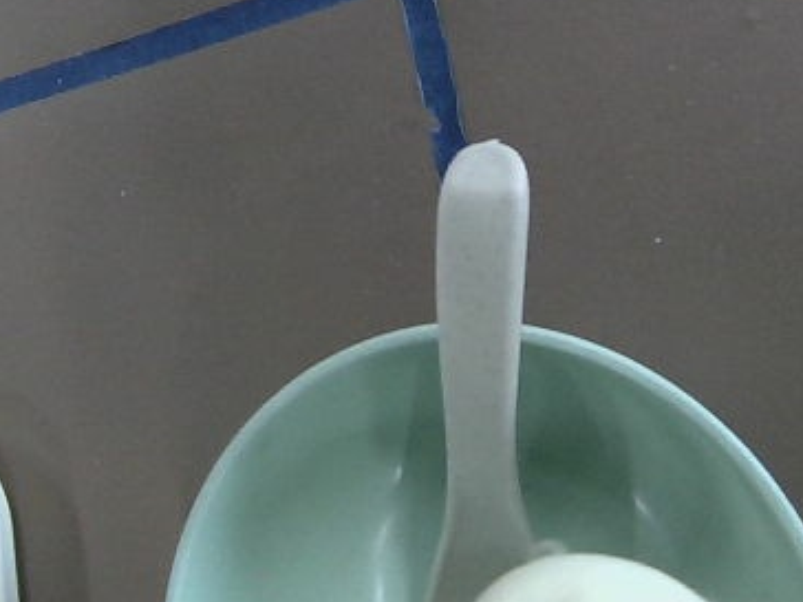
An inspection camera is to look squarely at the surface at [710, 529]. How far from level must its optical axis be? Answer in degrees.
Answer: around 54 degrees
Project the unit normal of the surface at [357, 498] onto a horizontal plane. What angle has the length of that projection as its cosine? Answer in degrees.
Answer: around 36 degrees
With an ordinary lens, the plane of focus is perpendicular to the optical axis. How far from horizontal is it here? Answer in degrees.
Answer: around 19 degrees
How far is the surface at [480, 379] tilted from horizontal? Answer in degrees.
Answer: around 36 degrees
